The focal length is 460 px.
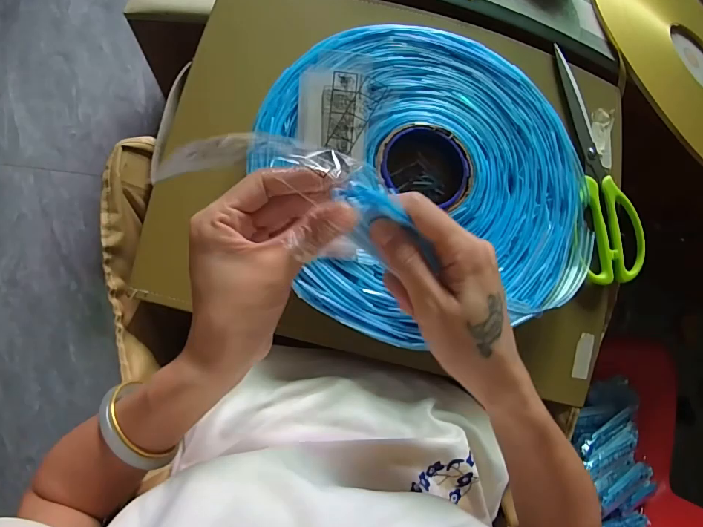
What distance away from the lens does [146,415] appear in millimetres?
231

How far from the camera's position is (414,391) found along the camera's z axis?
375 millimetres

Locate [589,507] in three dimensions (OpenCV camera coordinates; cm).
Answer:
(19.4, 17.5, 28.0)

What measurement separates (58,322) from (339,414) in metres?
0.831

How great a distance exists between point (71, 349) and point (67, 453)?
2.439 feet

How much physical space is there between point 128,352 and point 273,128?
237 mm

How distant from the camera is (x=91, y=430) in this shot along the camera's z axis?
0.793ft

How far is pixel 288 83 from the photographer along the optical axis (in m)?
0.366

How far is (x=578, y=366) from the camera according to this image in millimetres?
403

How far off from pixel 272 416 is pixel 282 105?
254 millimetres

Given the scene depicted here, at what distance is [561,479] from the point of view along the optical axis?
268 mm

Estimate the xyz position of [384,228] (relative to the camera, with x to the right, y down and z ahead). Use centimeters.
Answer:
(1.8, -1.9, 24.6)

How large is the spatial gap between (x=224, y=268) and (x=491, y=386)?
0.154 metres

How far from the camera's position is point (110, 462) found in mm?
242

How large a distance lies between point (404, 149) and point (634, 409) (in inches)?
20.43

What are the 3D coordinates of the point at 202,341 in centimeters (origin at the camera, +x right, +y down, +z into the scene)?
(-7.4, 3.9, 21.8)

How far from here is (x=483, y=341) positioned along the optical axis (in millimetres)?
228

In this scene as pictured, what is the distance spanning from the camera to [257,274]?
0.217m
